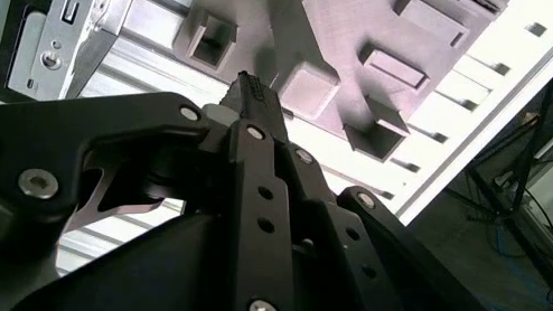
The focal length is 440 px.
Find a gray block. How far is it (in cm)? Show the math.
Position in the image: (411, 9)
Edge pixels: (397, 1), (463, 40)
Apparent size = sqrt((463 - 397)**2 + (40 - 1)**2) = 77 px
Physical size ~ 6.2 cm
Distance from the camera = focal length * physical size / apparent size = 440 * 6.2 / 77 = 35.4 cm
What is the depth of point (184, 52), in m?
0.378
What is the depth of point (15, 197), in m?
0.070
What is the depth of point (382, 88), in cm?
38.5
